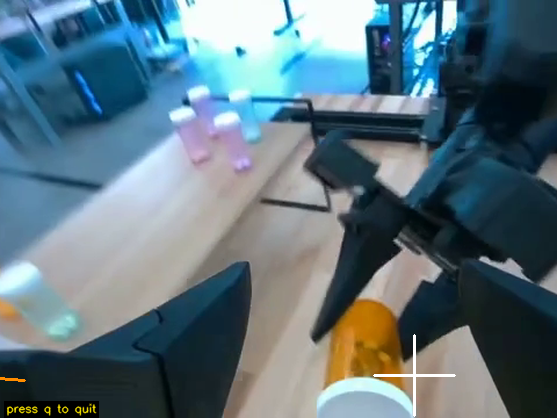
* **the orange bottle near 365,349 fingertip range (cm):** 10
